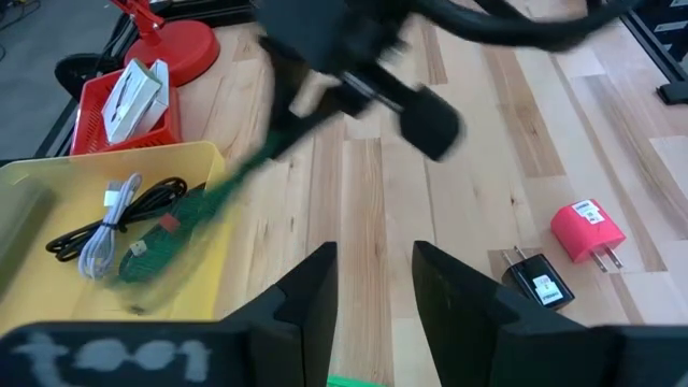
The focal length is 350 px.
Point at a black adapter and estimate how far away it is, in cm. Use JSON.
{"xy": [531, 275], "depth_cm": 26.0}
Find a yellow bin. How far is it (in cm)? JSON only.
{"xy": [48, 295], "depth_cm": 34.8}
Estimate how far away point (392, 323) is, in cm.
28.7
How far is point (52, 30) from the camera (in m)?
2.729
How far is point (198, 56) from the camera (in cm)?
51.7
